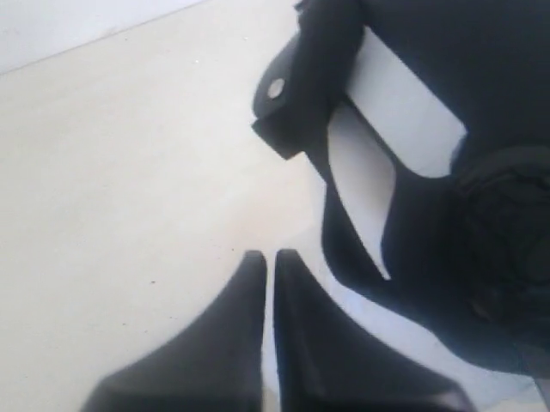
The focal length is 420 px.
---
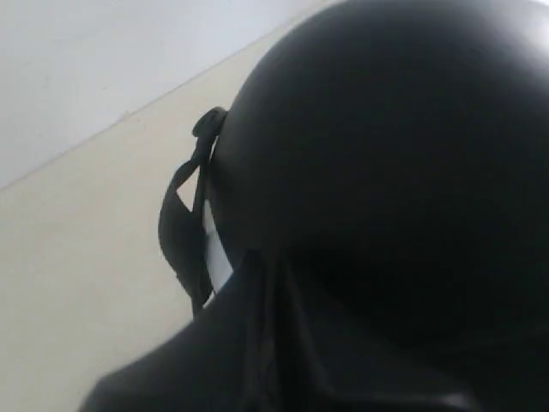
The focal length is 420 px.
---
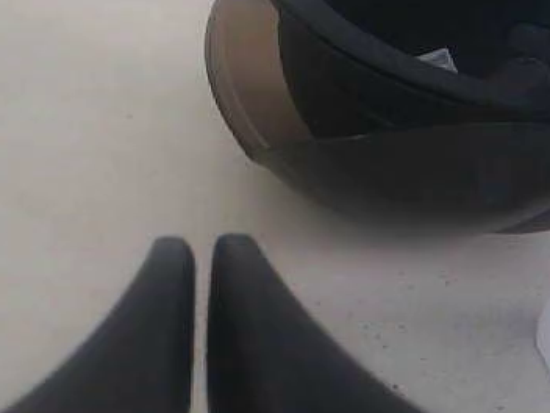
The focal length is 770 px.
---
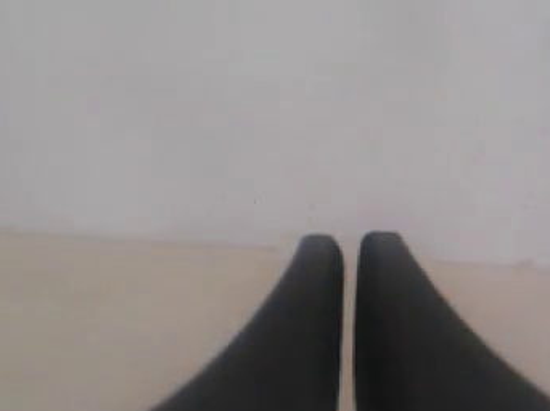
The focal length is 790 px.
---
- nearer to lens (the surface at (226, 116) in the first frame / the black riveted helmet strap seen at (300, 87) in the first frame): black riveted helmet strap seen at (300, 87) in the first frame
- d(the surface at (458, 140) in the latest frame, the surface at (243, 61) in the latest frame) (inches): 8.3
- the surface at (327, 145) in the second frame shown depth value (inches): 4.6
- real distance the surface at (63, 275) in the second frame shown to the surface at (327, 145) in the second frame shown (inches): 18.1
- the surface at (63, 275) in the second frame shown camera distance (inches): 19.0
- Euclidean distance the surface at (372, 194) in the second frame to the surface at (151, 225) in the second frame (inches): 17.8
